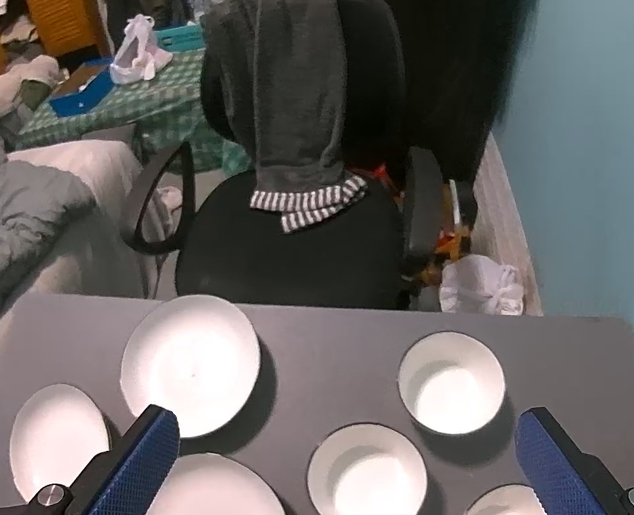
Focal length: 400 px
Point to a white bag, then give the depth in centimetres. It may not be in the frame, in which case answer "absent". <482, 283>, 84.9 cm
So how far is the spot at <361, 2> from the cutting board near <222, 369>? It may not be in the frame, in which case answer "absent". absent
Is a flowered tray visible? no
